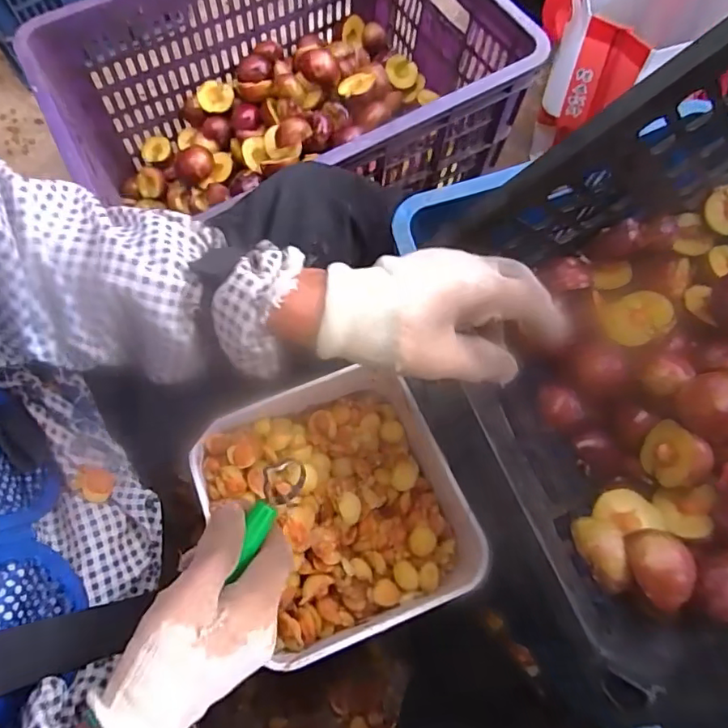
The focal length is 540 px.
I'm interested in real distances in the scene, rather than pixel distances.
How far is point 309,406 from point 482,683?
0.36 meters

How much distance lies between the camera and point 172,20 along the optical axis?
2.132ft

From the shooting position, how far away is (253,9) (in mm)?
700

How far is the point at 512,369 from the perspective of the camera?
341 millimetres

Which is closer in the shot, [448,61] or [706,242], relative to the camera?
[706,242]

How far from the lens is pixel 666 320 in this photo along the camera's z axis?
479mm

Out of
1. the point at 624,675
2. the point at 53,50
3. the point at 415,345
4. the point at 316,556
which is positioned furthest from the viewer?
the point at 53,50

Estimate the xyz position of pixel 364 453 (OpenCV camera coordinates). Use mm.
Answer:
(-3, 91, 574)

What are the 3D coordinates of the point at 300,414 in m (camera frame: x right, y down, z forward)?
(-0.072, 0.052, 0.584)

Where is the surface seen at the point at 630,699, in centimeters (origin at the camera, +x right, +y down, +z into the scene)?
(15.2, 19.2, 34.7)

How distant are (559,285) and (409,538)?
277 mm

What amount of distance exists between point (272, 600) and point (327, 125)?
2.043ft

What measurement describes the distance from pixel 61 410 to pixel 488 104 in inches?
21.00

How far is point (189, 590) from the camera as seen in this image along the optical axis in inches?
12.17

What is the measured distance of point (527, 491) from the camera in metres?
0.41

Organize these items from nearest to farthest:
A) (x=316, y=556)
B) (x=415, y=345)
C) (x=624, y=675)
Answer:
(x=415, y=345)
(x=624, y=675)
(x=316, y=556)

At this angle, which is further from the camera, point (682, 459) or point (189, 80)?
point (189, 80)

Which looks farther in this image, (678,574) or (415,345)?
(678,574)

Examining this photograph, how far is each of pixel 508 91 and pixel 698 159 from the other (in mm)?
228

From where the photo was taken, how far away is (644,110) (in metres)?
0.35

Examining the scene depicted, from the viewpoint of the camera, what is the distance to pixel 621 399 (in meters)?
0.48

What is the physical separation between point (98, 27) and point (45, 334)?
52.8 centimetres

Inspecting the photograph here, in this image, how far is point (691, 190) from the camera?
0.49 meters
